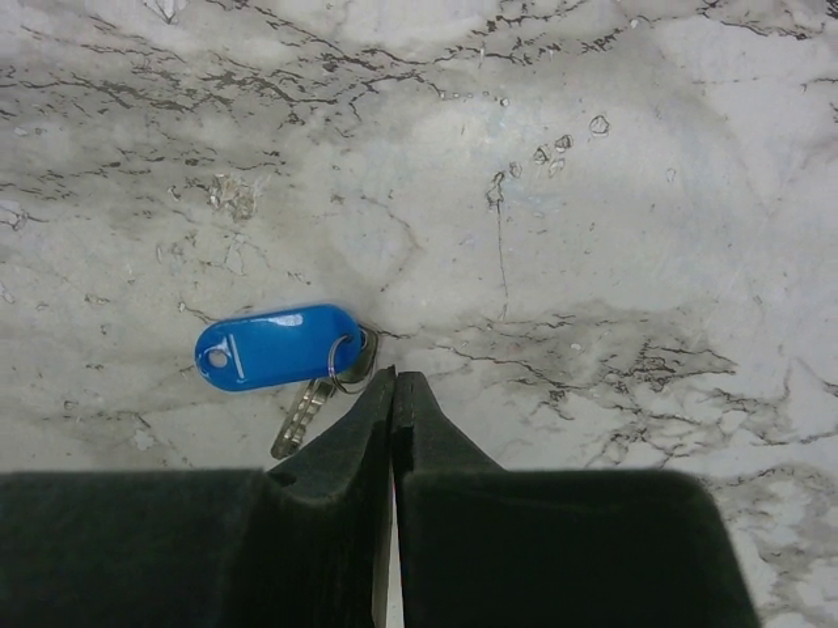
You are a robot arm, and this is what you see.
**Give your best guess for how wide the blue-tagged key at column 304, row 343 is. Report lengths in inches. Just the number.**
0.8

